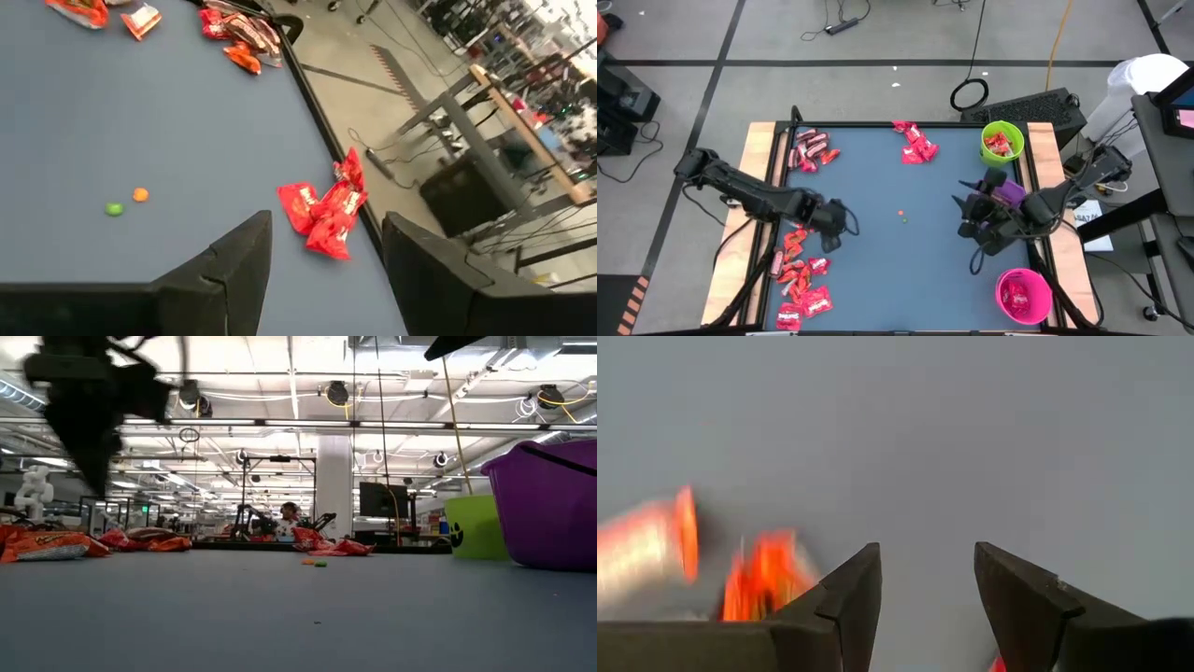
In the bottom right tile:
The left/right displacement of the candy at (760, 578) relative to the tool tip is 3 inches to the left.
